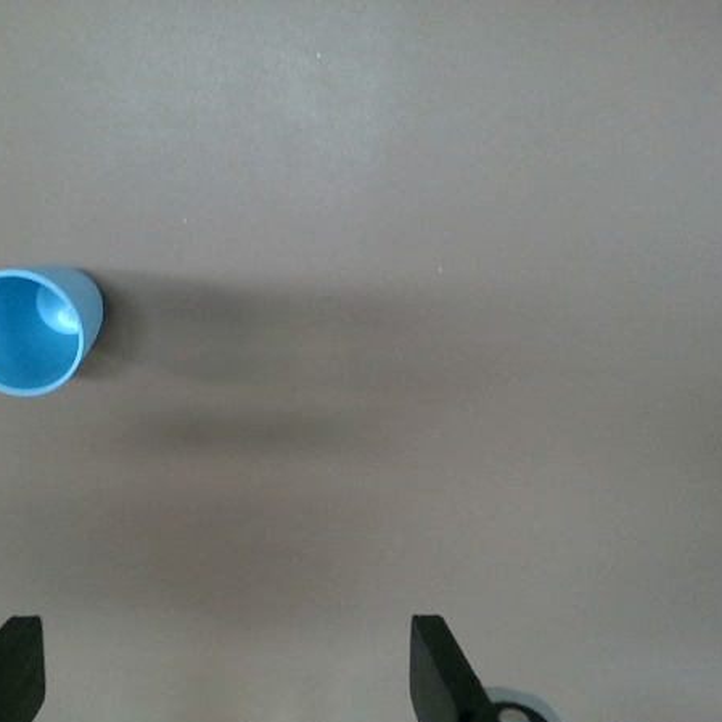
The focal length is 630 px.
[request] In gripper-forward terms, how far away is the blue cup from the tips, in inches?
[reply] 12.3 inches.
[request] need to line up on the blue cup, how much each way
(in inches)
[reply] Left by 6.8 inches, up by 3.5 inches.
